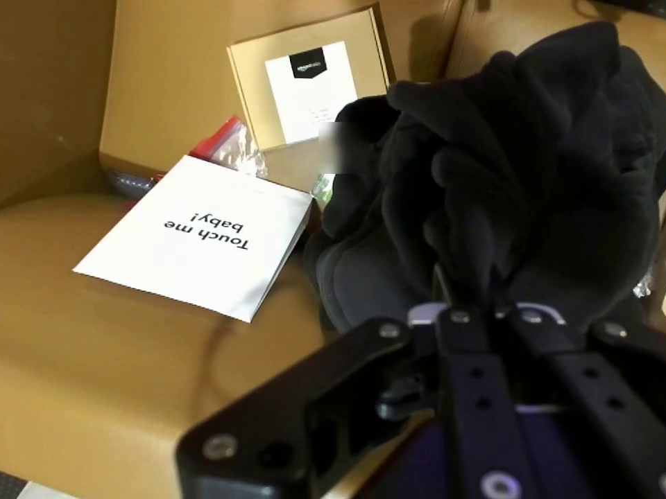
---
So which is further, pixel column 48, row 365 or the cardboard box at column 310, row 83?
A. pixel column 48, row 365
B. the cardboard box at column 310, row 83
B.
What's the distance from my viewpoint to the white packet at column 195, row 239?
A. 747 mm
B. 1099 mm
A.
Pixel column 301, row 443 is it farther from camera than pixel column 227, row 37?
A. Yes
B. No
B.
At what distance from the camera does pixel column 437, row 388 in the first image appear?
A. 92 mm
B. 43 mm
A.
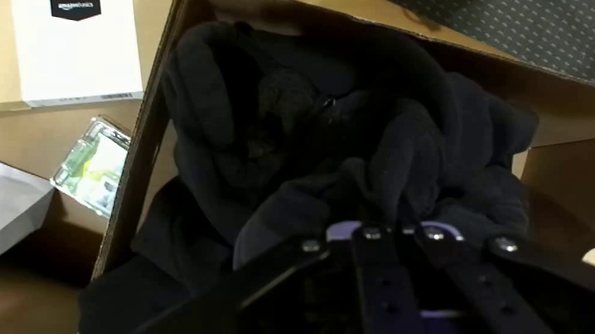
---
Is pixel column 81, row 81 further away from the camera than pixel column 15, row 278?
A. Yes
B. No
A.
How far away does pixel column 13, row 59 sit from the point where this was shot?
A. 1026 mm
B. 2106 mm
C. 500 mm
C.
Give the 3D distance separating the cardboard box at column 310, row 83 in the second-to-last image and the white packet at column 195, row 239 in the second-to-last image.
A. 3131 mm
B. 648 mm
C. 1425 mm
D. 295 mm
D.
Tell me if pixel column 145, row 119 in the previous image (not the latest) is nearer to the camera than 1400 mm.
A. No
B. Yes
B.
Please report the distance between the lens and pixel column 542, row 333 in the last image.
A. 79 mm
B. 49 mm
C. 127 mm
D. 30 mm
A.
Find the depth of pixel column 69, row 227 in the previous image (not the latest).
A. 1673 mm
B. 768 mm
B.
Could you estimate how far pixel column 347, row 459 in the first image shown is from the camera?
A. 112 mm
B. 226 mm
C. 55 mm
A.
